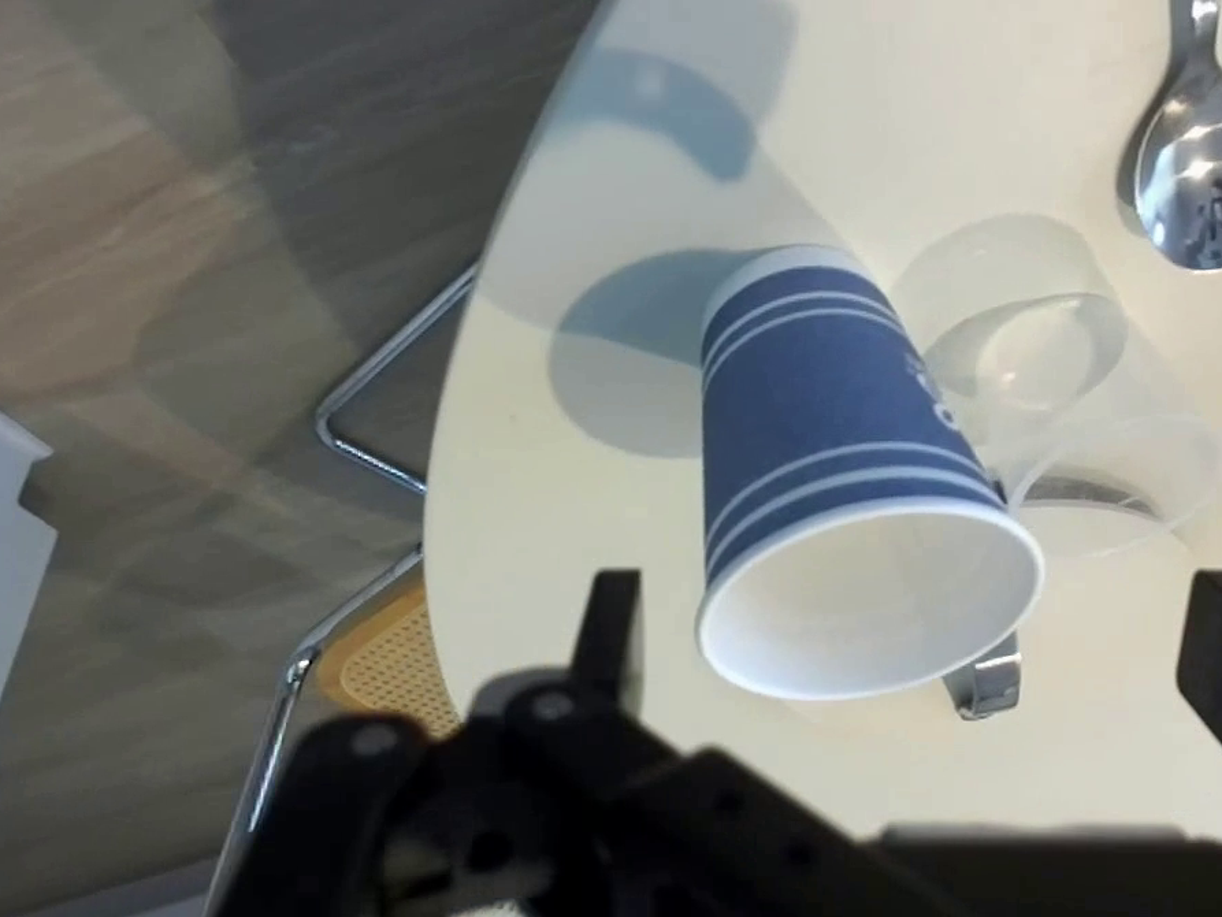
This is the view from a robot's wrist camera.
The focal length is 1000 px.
Looking at this picture, how long is the blue-and-white striped paper cup, in m? Answer in a sentence. -> The maximum extent of the blue-and-white striped paper cup is roughly 0.125 meters.
How much jaw opening does the blue-and-white striped paper cup require, in m? Answer in a sentence. -> The real-world width of the blue-and-white striped paper cup is close to 0.074 meters.
Estimate how far from the lens the blue-and-white striped paper cup is. (in m) Answer in a sentence. -> From where the picture was taken, the blue-and-white striped paper cup is about 0.263 meters away.
distance from camera to the shiny silver metal spoon, in m? Answer in a sentence. -> Looking through the camera, the shiny silver metal spoon is about 0.287 meters away.
